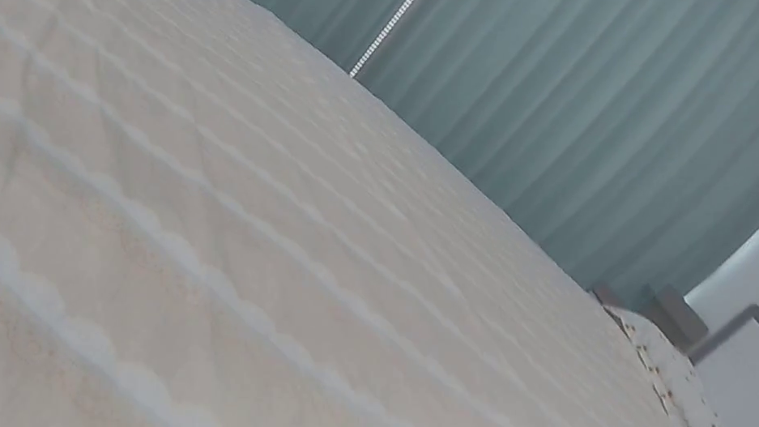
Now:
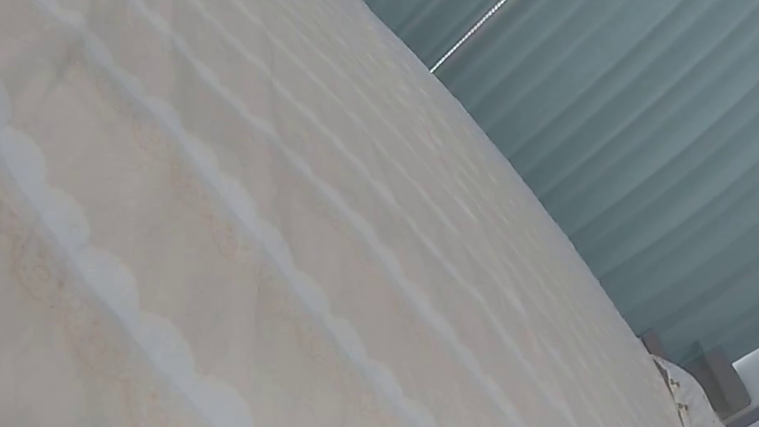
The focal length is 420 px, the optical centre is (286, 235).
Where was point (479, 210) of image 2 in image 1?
[407, 207]
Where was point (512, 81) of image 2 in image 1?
[430, 71]
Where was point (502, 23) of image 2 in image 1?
[413, 18]
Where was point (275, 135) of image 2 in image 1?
[206, 182]
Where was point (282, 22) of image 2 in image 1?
[199, 62]
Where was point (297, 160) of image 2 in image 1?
[229, 200]
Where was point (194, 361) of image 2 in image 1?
[169, 394]
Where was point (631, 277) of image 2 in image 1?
[572, 236]
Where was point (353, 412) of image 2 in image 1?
[308, 412]
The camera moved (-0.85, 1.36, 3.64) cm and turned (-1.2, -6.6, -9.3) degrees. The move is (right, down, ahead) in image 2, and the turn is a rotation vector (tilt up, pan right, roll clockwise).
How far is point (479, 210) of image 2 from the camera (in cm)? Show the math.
In image 1: (407, 207)
Lens distortion: too large to triangulate
Estimated depth ≈ 49.2 cm
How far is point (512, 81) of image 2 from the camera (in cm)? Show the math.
In image 1: (430, 71)
Lens distortion: too large to triangulate
Estimated depth ≈ 127.1 cm
